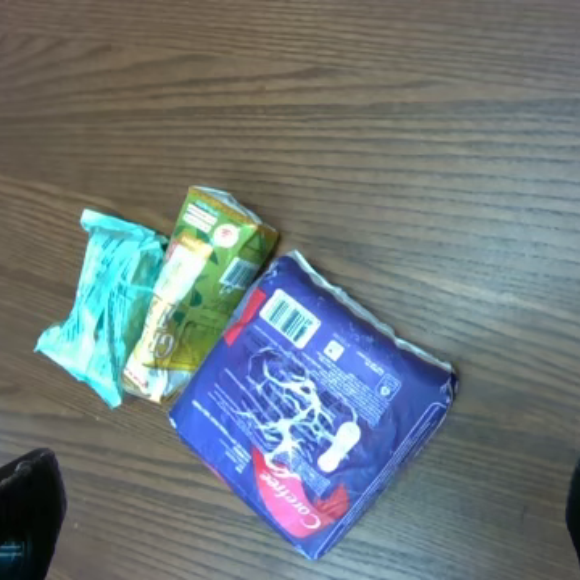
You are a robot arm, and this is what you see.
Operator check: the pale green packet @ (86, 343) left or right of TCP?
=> Left
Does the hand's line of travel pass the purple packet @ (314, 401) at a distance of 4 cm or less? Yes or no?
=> No
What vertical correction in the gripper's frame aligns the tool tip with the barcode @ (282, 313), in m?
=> 0.063 m down
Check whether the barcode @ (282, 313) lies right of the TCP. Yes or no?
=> No
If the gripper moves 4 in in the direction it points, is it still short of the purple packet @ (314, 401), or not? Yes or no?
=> Yes
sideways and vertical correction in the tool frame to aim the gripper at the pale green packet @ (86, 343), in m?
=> 0.157 m left / 0.112 m down
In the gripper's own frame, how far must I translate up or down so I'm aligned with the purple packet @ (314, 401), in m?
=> 0.100 m down
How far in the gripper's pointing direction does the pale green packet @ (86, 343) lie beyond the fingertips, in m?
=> Approx. 0.236 m
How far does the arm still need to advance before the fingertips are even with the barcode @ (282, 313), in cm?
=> Approx. 18.8 cm
